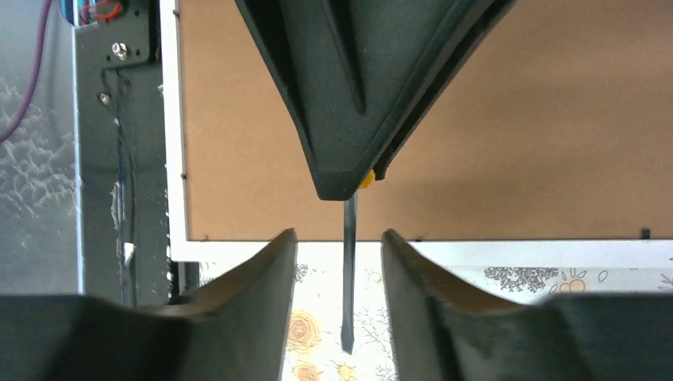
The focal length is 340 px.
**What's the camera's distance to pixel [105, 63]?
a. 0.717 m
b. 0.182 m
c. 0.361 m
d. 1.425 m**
c.

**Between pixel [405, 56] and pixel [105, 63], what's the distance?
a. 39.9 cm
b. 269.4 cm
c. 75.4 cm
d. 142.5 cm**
a.

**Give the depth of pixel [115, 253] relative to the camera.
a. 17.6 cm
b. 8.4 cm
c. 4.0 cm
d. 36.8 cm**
d.

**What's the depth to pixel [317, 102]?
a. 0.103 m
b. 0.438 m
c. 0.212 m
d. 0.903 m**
a.

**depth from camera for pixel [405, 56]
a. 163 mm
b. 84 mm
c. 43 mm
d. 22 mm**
b.

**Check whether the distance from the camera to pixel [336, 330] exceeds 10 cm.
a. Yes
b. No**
a.

